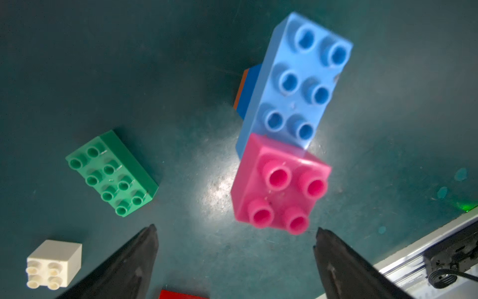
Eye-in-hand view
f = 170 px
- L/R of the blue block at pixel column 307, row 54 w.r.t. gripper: Right.
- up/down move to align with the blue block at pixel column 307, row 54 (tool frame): Up: 8.8 cm.
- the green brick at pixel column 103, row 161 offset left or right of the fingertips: Left: 10.3 cm.
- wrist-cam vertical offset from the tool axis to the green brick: Up: 2.0 cm.
